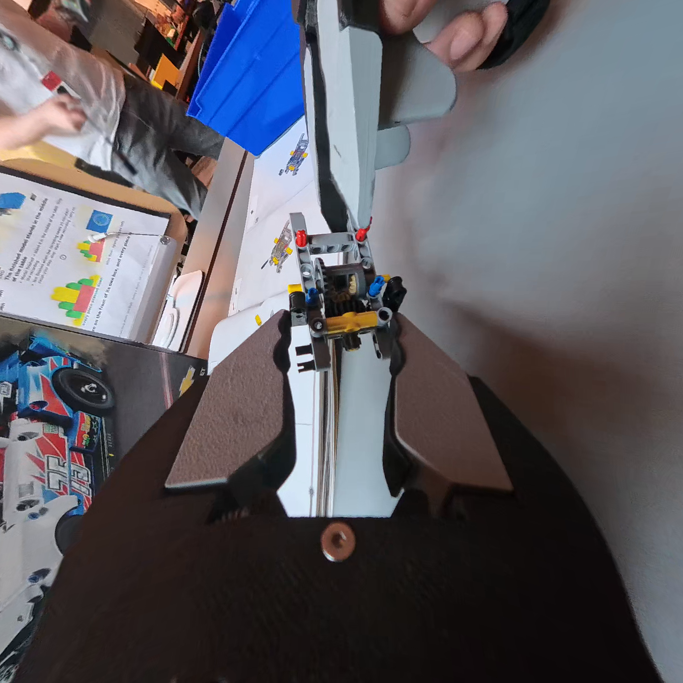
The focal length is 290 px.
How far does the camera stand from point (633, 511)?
9.6 centimetres

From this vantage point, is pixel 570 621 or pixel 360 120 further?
pixel 360 120

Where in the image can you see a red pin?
(362, 233)

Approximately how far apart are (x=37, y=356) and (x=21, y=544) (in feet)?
0.55

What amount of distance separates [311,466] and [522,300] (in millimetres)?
158

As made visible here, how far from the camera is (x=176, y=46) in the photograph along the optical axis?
3604 mm

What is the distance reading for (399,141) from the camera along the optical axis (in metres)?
0.17

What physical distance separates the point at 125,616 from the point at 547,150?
0.729 feet

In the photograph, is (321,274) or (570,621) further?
(321,274)

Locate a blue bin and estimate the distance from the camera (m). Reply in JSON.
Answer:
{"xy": [251, 77], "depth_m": 0.335}

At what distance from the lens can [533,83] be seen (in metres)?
0.16

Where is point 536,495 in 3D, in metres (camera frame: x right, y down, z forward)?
(0.041, 0.032, 0.060)

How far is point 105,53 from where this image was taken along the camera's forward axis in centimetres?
146.7

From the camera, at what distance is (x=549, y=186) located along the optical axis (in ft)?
0.47

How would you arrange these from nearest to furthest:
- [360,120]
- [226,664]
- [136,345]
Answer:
1. [226,664]
2. [360,120]
3. [136,345]

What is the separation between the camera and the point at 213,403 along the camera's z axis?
0.269 feet

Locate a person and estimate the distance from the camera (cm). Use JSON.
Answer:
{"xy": [92, 111], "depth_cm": 102.1}

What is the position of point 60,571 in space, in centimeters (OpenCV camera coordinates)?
(-4.9, 4.0, 5.0)

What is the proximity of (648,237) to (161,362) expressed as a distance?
0.38 meters

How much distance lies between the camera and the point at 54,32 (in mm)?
1196
